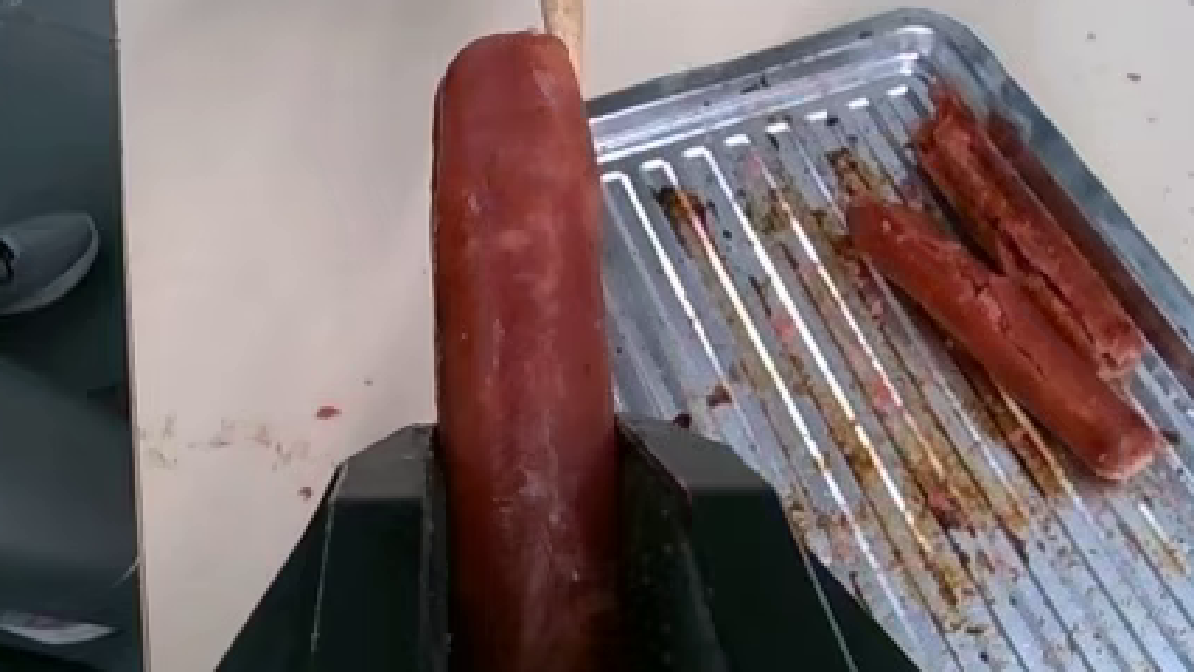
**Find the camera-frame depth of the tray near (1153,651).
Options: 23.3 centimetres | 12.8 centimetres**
23.3 centimetres

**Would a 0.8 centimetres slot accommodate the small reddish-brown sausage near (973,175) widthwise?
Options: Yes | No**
No

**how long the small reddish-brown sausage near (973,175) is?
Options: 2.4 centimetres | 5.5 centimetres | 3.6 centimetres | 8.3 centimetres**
8.3 centimetres

